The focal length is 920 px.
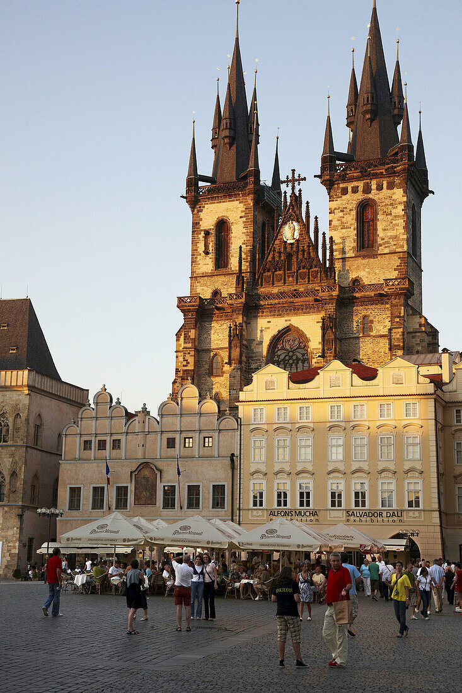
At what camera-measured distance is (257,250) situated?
226 feet

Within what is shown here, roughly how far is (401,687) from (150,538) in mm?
18735

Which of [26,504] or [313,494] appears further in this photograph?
[26,504]

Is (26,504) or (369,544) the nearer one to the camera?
(369,544)

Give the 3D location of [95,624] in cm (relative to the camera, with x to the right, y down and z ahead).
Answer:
(-281, 576, 1895)

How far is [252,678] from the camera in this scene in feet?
39.3

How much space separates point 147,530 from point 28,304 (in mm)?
36051

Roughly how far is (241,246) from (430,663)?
55902 mm

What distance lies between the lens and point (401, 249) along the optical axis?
2534 inches

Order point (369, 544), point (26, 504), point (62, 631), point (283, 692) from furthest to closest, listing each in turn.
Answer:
point (26, 504) → point (369, 544) → point (62, 631) → point (283, 692)

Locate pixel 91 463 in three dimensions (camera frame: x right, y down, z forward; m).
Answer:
(-7.86, 6.60, 51.66)

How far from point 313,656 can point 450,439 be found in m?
34.6

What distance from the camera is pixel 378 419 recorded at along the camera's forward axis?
46.8 metres

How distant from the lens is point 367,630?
64.2 feet

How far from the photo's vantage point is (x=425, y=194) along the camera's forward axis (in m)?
70.7

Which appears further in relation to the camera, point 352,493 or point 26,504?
point 26,504

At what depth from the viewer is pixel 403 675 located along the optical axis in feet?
40.8

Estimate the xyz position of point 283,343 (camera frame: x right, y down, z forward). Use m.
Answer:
(3.63, -0.20, 63.50)

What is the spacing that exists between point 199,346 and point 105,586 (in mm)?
34857

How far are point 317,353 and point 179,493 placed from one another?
16.6 m

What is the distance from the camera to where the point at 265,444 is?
48.9 metres

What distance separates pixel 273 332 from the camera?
208ft

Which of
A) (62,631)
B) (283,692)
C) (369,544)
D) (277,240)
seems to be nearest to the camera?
(283,692)
